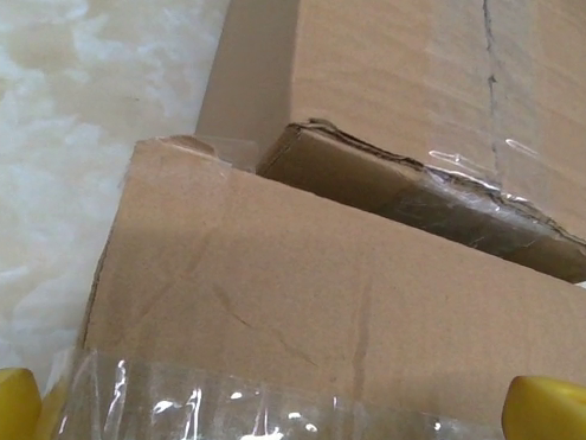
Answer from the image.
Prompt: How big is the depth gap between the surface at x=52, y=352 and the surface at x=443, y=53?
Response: 6.7 centimetres

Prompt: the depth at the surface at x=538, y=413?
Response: 8.6 centimetres

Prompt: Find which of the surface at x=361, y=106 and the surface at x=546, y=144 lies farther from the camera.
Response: The surface at x=546, y=144

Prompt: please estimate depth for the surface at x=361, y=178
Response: 12.8 centimetres

